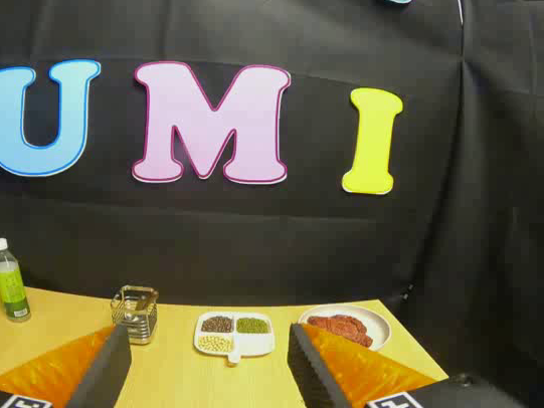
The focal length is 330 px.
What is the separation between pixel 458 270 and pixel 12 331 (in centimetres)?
116.5

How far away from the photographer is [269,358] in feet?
1.86

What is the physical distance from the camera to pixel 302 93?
75.5 cm

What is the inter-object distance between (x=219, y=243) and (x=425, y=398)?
74.0cm

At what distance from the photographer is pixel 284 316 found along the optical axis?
2.402ft

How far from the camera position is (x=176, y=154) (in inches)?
28.50

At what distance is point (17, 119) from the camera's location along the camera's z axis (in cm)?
61.0

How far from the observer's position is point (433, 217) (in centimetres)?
92.3

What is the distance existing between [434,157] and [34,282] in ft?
3.95

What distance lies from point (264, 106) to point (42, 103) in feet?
1.79

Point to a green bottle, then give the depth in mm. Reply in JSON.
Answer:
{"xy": [9, 280], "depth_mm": 502}

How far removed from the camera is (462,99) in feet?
2.83

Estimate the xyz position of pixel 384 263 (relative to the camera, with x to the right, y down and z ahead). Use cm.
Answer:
(33.3, 19.8, 91.4)

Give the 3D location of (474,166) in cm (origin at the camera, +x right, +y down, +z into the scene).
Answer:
(61.1, -12.1, 84.8)

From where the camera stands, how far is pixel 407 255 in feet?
3.05

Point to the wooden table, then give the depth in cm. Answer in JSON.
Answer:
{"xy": [178, 403], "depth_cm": 41.6}

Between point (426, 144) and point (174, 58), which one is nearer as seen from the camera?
point (174, 58)

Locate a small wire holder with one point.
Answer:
[134, 312]

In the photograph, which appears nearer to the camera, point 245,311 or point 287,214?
point 245,311
